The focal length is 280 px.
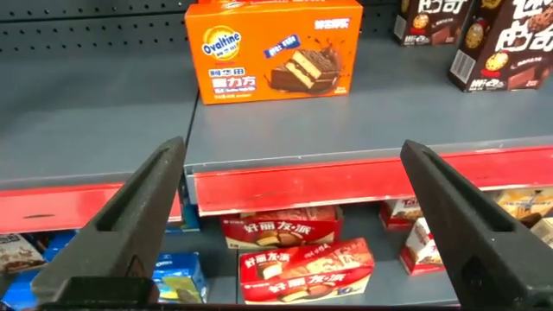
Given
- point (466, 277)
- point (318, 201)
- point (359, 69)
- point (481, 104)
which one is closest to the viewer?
point (466, 277)

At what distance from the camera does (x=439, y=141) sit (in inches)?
10.26

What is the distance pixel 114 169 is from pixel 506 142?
35.1 centimetres

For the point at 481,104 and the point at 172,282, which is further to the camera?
the point at 172,282

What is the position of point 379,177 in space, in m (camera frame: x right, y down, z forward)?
(0.095, 0.022, 0.260)

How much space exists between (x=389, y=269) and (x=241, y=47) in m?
0.509

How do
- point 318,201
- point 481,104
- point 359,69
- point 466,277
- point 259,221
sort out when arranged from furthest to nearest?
point 259,221, point 359,69, point 481,104, point 318,201, point 466,277

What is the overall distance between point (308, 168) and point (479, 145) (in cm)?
15.6

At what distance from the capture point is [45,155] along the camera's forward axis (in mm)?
269

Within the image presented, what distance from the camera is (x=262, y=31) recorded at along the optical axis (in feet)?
0.889

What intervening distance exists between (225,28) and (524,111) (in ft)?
1.026

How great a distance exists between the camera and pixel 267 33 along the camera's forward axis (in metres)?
0.272

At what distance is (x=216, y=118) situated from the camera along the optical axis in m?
0.301

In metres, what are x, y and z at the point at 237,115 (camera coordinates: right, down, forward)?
(-0.041, -0.040, 0.303)

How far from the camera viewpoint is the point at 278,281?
0.455m

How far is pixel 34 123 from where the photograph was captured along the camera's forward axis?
31.2cm

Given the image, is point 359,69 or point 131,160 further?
point 359,69

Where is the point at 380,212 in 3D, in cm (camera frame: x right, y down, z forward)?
(24.3, 13.6, 65.7)

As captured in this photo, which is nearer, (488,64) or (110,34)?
(488,64)

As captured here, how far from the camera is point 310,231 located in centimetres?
55.6

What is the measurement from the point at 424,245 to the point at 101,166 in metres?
0.504

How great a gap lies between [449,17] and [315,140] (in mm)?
313

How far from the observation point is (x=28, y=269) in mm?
578
